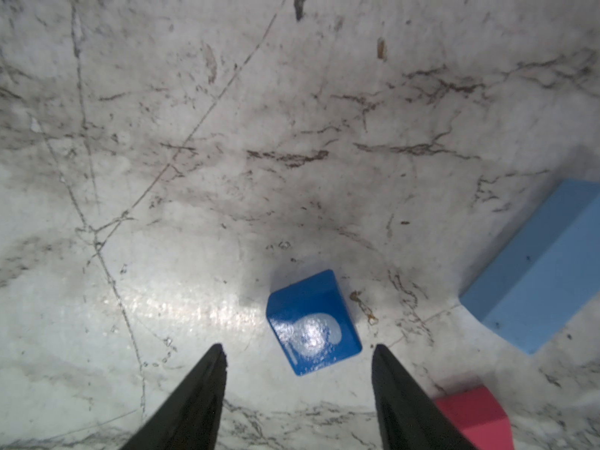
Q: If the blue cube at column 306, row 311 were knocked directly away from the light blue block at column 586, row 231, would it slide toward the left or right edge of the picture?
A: left
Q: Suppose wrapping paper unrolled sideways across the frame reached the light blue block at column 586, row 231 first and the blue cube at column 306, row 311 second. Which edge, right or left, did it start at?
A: right
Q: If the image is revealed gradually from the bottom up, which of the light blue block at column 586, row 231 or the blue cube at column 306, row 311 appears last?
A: the light blue block
